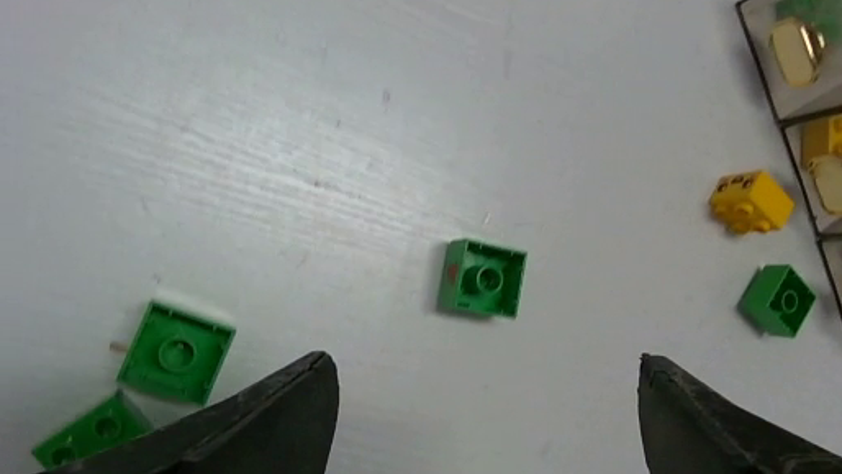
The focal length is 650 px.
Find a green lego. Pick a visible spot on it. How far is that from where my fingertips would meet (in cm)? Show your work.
Where the fingertips would meet: at (485, 369), depth ≈ 14.9 cm
Green lego: at (172, 363), depth ≈ 24.3 cm
Ahead = object depth - fingertip depth = 24.3 - 14.9 = 9.4 cm
Right of the fingertips ≈ -12.3 cm
Down from the fingertips ≈ 0.9 cm
Distance = sqrt(ahead^2 + right^2 + down^2) = sqrt(9.4^2 + (-12.3)^2 + 0.9^2) = 15.5 cm
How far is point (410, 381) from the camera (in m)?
0.301
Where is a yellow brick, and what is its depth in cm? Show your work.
Location: (747, 200)
Opposite edges: (711, 209), (788, 196)
Size in the image = sqrt((788 - 711)^2 + (209 - 196)^2) = 78 px
True size ≈ 4.3 cm
Distance from the camera = focal length * true size / size in the image = 650 * 4.3 / 78 = 35.8 cm
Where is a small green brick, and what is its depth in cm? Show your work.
Location: (777, 299)
Opposite edges: (750, 284), (806, 316)
Size in the image = sqrt((806 - 750)^2 + (316 - 284)^2) = 64 px
True size ≈ 3.9 cm
Distance from the camera = focal length * true size / size in the image = 650 * 3.9 / 64 = 39.6 cm
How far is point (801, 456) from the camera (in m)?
0.086
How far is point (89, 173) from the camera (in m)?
0.242
